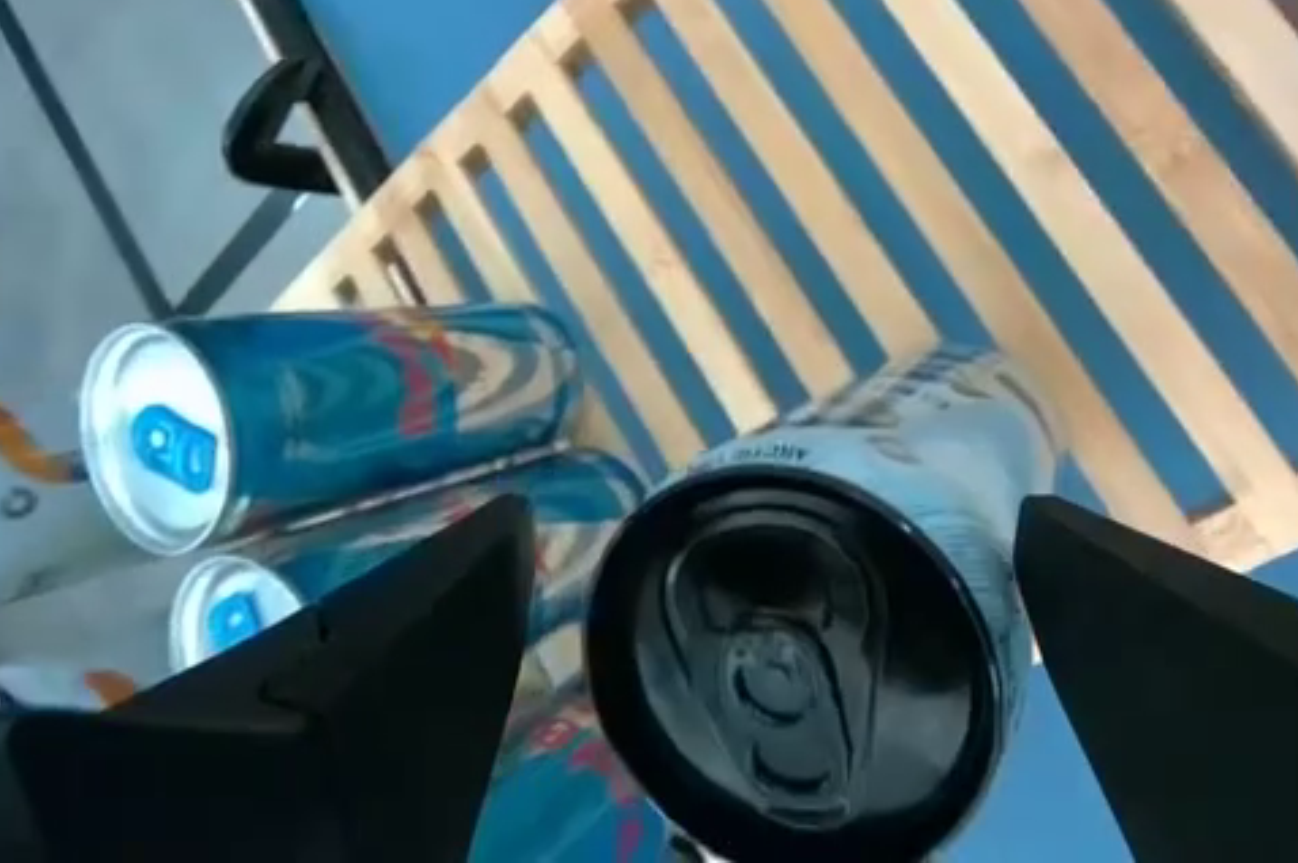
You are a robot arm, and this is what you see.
The width of the blue-and-silver Red Bull can @ 267,416 is 49mm.
The estimated depth of the silver-and-blue can @ 256,587 from the camera is 183mm.
The longest visible dimension of the blue-and-silver Red Bull can @ 267,416 is 135mm.
The camera is separated from the blue-and-silver Red Bull can @ 267,416 by 194mm.
